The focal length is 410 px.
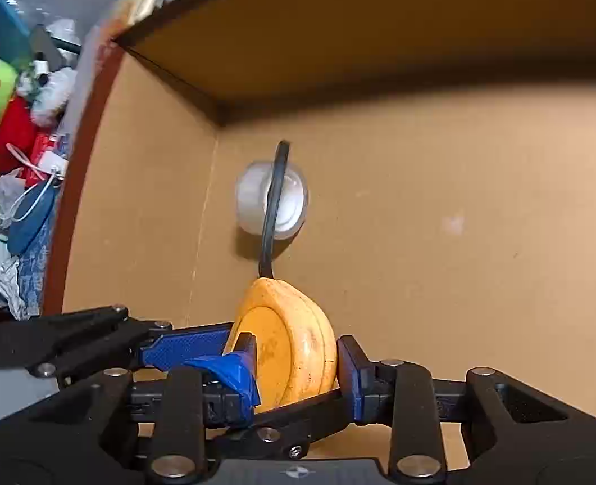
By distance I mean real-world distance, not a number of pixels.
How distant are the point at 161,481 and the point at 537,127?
8.21 inches

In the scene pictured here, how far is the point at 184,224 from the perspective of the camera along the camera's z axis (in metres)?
0.279

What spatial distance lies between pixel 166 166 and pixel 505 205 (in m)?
0.205

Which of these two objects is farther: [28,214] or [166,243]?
[28,214]

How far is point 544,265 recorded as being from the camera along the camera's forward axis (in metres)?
0.166

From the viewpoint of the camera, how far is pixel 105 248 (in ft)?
0.744

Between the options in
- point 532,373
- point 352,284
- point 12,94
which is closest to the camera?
point 532,373

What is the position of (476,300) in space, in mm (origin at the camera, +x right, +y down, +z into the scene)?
(83, 27, 181)

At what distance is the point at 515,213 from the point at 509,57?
0.086 meters

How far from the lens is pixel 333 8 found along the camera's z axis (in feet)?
0.601

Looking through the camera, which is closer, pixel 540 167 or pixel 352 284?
pixel 540 167

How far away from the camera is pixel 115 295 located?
23.3 centimetres

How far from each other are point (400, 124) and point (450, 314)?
10.6cm

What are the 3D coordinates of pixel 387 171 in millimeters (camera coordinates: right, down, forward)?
(48, -38, 220)

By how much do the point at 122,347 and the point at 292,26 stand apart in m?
0.178

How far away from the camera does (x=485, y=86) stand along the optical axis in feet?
0.643

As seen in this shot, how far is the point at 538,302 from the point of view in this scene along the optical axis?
164 millimetres

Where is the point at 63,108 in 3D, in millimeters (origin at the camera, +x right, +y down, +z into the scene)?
(-339, -193, 516)

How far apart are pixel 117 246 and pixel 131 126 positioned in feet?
0.241

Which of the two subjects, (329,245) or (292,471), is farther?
(329,245)

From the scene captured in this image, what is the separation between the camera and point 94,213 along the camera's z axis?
22.0cm

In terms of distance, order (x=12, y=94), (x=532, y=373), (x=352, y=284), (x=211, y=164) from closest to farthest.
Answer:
(x=532, y=373)
(x=352, y=284)
(x=211, y=164)
(x=12, y=94)

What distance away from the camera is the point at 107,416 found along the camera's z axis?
68 millimetres
